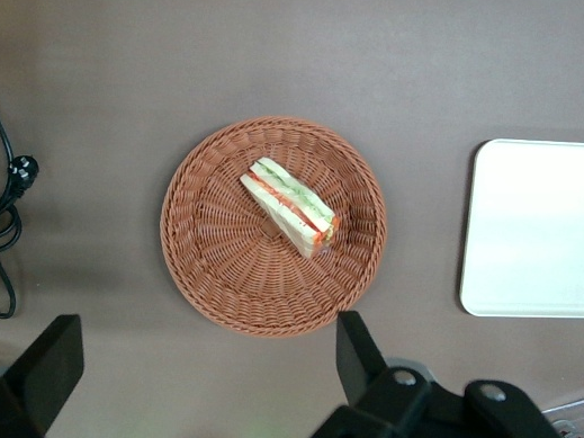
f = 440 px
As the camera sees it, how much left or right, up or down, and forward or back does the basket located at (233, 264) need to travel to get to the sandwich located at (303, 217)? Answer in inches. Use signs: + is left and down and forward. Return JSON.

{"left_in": -3.5, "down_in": -2.9, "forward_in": -4.0}

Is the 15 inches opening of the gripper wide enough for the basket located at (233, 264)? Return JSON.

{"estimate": true}

